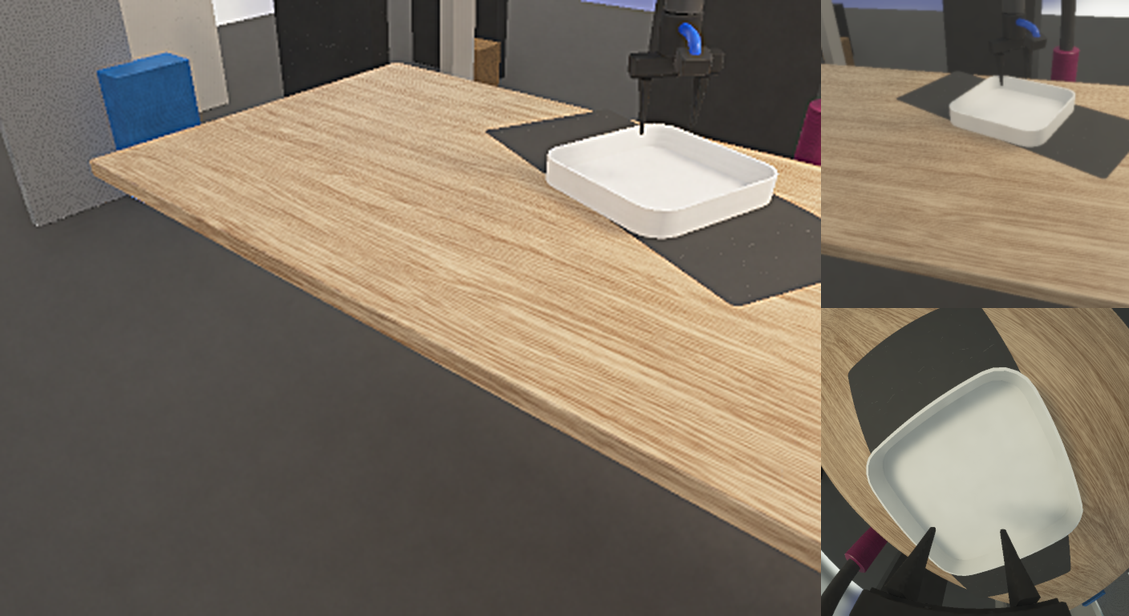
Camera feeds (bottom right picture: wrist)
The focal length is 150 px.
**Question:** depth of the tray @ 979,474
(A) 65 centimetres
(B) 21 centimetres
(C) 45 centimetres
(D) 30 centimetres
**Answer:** B

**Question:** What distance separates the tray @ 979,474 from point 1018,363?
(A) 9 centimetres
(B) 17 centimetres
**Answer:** B

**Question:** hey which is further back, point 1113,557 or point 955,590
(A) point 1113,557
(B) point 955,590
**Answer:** B

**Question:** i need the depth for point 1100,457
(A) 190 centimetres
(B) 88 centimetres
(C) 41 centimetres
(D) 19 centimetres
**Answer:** D

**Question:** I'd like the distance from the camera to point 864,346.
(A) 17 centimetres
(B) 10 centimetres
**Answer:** A

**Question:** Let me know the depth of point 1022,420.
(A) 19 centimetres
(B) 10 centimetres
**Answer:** A

